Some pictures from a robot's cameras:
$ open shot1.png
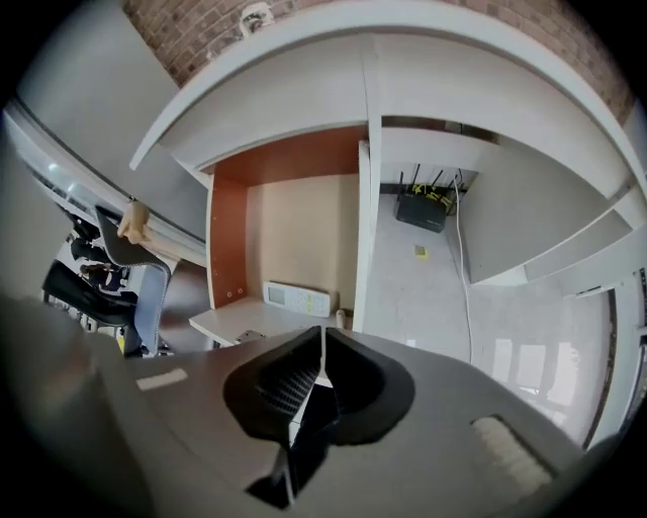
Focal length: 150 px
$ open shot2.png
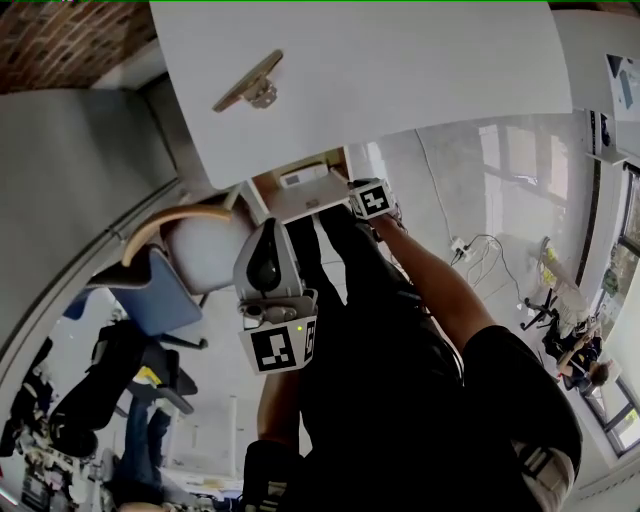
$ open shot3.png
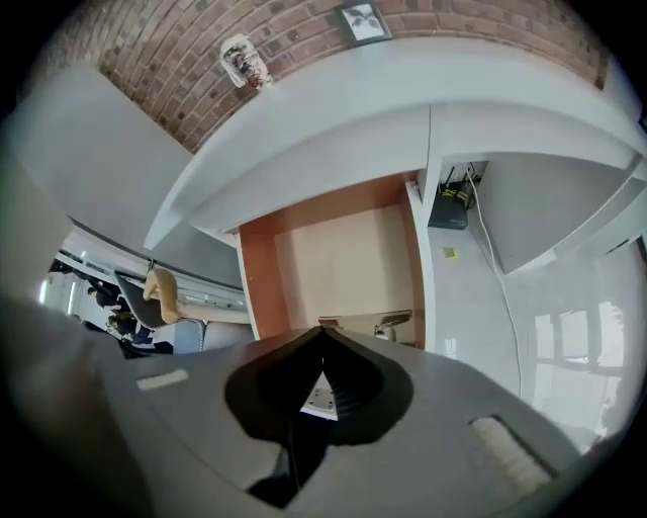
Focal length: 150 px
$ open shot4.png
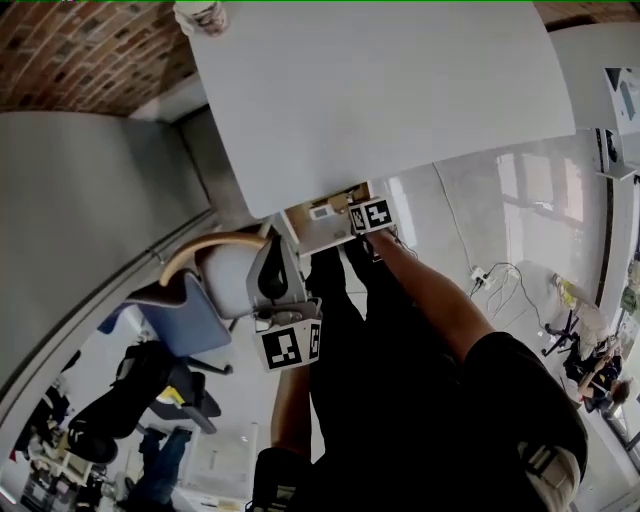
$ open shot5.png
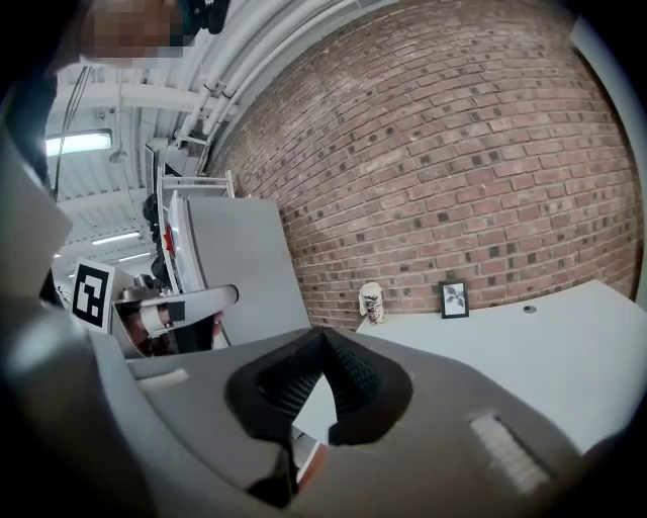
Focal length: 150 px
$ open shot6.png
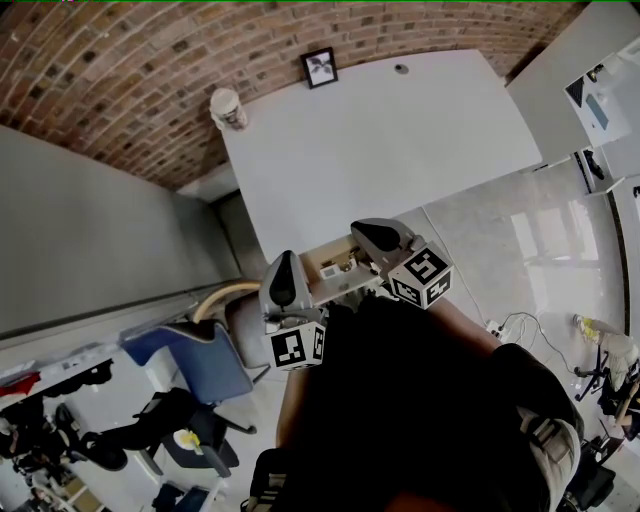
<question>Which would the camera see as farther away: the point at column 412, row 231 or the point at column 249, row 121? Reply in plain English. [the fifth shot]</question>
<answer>Of the point at column 412, row 231 and the point at column 249, row 121, the more remote from the camera is the point at column 249, row 121.</answer>
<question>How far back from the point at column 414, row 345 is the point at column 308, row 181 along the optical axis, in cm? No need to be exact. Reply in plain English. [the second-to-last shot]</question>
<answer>The point at column 308, row 181 is farther from the camera than the point at column 414, row 345 by 34 centimeters.</answer>
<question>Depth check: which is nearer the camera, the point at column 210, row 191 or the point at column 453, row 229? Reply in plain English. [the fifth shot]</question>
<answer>In the depth comparison of the point at column 210, row 191 and the point at column 453, row 229, the closer one is the point at column 453, row 229.</answer>
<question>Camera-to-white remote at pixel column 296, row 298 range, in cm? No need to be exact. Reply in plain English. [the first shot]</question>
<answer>The distance between the camera and the white remote at pixel column 296, row 298 comes out to 30 centimeters.</answer>
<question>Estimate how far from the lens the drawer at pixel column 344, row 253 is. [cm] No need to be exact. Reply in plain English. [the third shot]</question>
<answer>The camera is separated from the drawer at pixel column 344, row 253 by 27 centimeters.</answer>
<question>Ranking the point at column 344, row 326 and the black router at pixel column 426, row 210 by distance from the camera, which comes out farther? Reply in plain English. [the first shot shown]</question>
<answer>From the camera's viewpoint, the farther of the point at column 344, row 326 and the black router at pixel column 426, row 210 is the black router at pixel column 426, row 210.</answer>
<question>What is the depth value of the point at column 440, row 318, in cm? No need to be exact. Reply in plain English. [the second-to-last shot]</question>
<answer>The picture puts the point at column 440, row 318 at a depth of 51 centimeters.</answer>
